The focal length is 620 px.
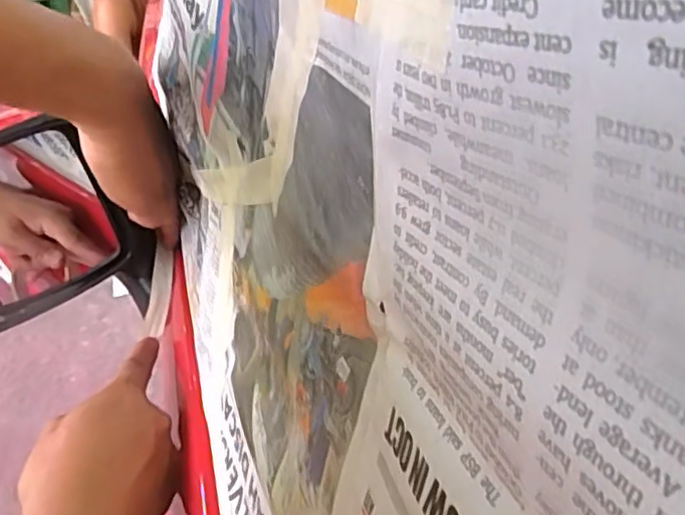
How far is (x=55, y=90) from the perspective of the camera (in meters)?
0.350

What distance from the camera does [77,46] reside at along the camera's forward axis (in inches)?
13.56

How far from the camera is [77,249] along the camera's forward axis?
56.8 cm

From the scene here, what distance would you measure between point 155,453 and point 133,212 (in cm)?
17.3

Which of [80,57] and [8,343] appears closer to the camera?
[80,57]

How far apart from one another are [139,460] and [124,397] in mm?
44

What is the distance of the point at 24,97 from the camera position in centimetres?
34.4

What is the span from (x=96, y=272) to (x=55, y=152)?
6.67 inches

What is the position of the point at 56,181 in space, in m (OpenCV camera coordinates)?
(-0.273, -0.073, 0.594)

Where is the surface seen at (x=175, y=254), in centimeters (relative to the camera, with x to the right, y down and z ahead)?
(-14.7, -0.2, 54.8)

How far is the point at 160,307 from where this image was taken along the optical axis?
1.725 ft

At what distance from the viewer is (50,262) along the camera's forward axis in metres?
0.568

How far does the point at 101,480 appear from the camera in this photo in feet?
1.177

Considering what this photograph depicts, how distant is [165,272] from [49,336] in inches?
51.97

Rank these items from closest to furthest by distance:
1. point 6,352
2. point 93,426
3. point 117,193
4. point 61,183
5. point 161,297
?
point 93,426 → point 117,193 → point 161,297 → point 61,183 → point 6,352

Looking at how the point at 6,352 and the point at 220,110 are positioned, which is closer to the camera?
the point at 220,110

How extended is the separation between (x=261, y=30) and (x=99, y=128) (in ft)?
0.659

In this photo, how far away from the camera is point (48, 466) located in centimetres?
35.7

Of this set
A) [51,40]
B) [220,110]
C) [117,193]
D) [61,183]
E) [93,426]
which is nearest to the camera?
[220,110]

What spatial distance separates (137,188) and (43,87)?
10.2 cm

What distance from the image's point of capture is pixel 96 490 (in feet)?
1.156

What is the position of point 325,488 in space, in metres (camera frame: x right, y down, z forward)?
(-0.005, 0.065, 0.175)
